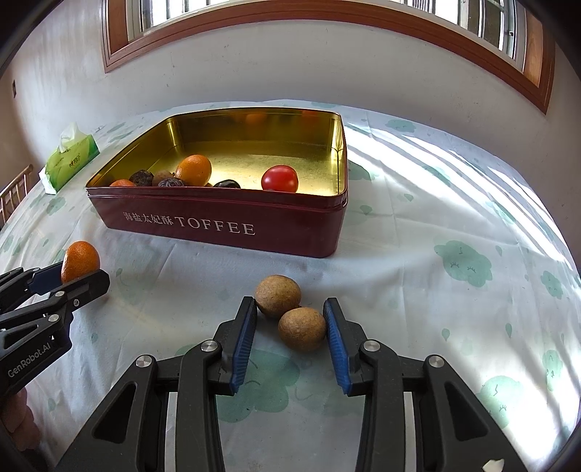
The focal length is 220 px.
What's farther from the viewpoint: the tablecloth at (436,291) or the point at (410,111)? Answer in a sentence.
Of the tablecloth at (436,291) and the point at (410,111), the camera is farther from the point at (410,111).
Find the distance between the point at (273,309) and the camera. (in m) Tell me briefly.
The depth of the point at (273,309) is 0.113 meters.
depth check: the point at (309,417) vs the point at (404,276), which is farther
Answer in a sentence.
Between the point at (309,417) and the point at (404,276), the more distant from the lens is the point at (404,276).
